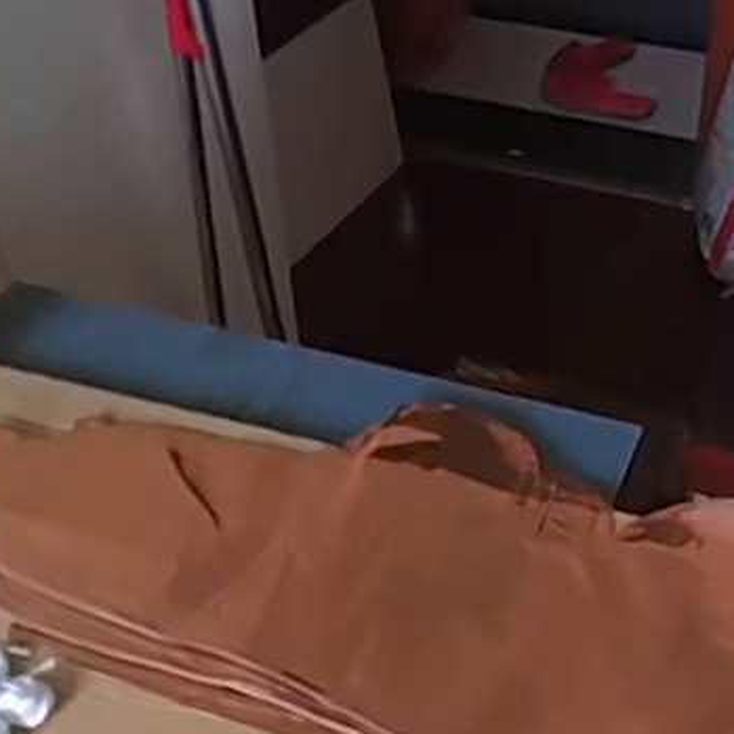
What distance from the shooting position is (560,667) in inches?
19.13

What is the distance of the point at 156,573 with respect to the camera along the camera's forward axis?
54.8 centimetres

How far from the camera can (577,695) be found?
0.47 m

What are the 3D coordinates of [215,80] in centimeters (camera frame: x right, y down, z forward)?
(-14.5, -28.1, 124.5)

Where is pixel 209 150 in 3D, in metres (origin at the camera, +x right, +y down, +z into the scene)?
(-0.161, -0.224, 1.313)

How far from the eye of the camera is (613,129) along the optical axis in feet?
9.10

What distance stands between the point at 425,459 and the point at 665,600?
14.7cm

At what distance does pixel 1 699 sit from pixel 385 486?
0.19m

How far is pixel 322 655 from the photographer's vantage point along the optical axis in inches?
19.71

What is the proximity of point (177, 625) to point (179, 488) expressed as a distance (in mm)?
79

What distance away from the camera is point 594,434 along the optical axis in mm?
634

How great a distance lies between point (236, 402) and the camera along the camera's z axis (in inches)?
27.10

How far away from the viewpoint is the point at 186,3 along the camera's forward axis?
1187 millimetres

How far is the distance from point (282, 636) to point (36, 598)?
11.4 cm

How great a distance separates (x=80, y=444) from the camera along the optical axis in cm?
61.8

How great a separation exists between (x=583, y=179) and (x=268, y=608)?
2.20 meters

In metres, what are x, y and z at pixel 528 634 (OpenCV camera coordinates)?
(0.068, 0.113, 0.498)

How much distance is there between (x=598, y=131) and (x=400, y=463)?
2297mm
